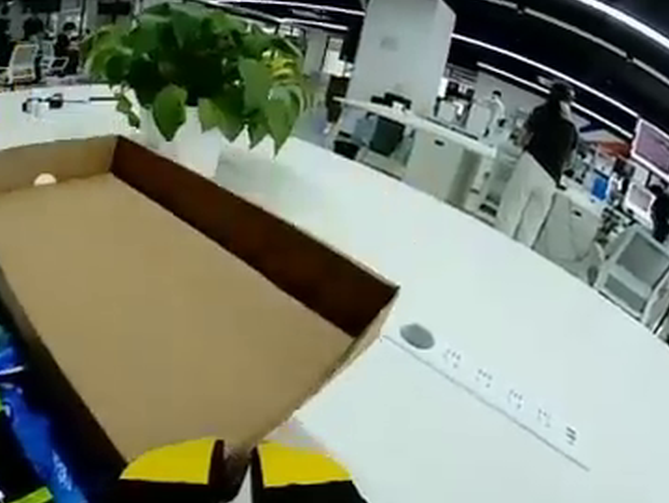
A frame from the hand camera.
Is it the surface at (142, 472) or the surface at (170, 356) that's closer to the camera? Closer: the surface at (142, 472)
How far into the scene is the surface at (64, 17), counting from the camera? Somewhere near 4.370 m.
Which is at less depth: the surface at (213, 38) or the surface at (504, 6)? The surface at (213, 38) is nearer.
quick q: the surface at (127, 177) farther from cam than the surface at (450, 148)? No.
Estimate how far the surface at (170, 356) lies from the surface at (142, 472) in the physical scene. About 0.093 m.
